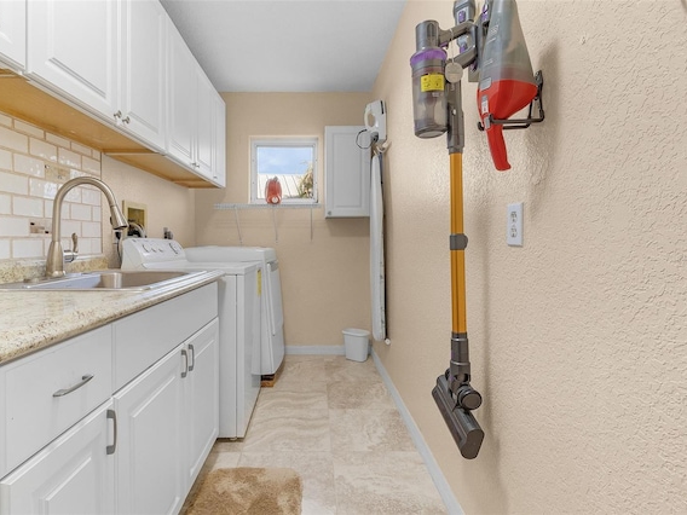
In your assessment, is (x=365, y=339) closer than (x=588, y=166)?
No

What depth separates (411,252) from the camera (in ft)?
6.90

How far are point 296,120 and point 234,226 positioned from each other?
1.13 m

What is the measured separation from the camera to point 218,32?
2.47m

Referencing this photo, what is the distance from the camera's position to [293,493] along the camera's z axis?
160cm

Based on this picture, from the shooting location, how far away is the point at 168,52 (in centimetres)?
198

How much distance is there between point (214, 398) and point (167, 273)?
25.1 inches

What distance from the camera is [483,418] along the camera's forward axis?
119cm

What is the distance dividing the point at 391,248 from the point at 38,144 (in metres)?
1.99

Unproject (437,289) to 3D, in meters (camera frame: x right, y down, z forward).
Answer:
(0.40, 0.14, 1.66)

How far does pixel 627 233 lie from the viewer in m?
0.65

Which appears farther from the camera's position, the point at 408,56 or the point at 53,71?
the point at 408,56

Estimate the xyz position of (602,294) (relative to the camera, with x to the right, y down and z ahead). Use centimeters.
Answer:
(47, 7, 71)

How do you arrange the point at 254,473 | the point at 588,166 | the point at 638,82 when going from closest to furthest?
the point at 638,82
the point at 588,166
the point at 254,473

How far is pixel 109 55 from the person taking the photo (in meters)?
1.44

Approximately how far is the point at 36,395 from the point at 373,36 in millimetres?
2702

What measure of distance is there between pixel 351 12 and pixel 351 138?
1097 millimetres

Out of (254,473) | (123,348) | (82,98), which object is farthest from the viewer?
(254,473)

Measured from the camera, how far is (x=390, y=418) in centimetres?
227

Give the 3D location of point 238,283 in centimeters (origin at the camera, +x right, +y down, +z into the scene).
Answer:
(-56, 14, 202)

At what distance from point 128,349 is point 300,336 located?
2.64 meters

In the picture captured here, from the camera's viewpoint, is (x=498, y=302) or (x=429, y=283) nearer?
(x=498, y=302)

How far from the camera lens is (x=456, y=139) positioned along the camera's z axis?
1.11 metres
